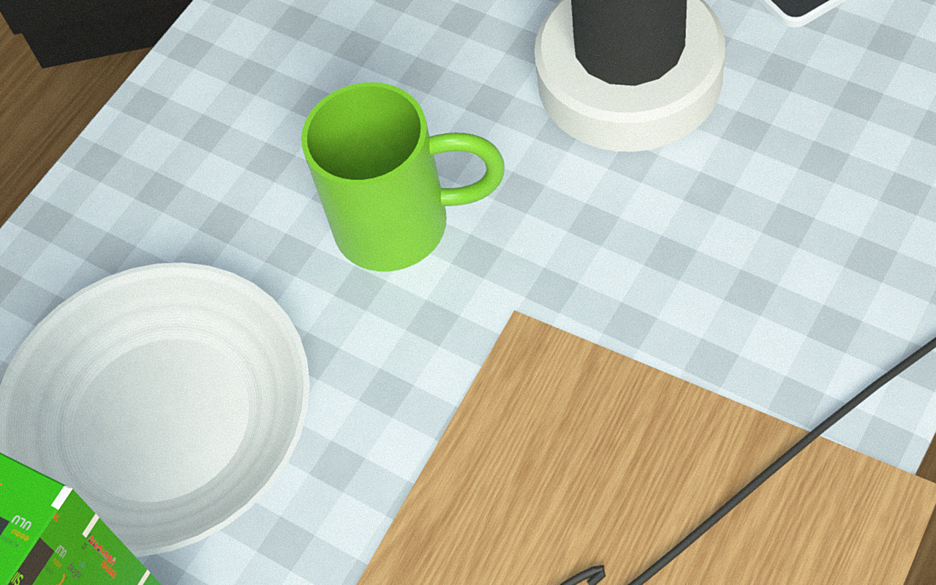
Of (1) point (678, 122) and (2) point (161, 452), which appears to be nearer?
(2) point (161, 452)

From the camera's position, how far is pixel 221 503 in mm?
704

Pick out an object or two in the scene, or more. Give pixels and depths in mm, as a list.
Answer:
- mug [395, 200]: 725 mm

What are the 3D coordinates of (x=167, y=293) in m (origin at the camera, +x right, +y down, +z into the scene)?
(-0.164, 0.001, 0.769)

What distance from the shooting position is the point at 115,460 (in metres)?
0.735

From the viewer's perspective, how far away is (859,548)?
67.3 cm

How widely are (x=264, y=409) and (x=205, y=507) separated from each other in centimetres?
6.0

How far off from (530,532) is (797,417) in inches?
5.79

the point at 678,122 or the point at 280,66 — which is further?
the point at 280,66

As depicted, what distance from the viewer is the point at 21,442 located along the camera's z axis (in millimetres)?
732

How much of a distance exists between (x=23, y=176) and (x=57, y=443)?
97.3cm

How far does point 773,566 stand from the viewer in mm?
673

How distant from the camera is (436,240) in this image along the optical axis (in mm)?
781

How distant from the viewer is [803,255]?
75.7 centimetres

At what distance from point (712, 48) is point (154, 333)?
1.140ft

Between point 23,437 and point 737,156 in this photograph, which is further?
point 737,156

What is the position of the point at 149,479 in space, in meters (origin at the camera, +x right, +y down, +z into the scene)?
(-0.165, 0.097, 0.728)

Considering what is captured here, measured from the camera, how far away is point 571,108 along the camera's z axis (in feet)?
2.571
